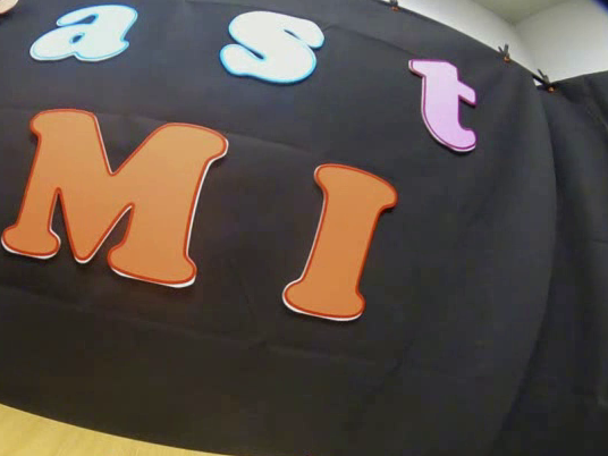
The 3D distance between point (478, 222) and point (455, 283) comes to 15.5 centimeters.
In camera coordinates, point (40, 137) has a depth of 51.9 centimeters.
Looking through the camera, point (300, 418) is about 62.2 centimeters away.
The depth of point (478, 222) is 72.5 centimeters.
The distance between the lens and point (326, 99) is 67.3 centimeters.
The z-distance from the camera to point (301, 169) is 64.1 centimeters.
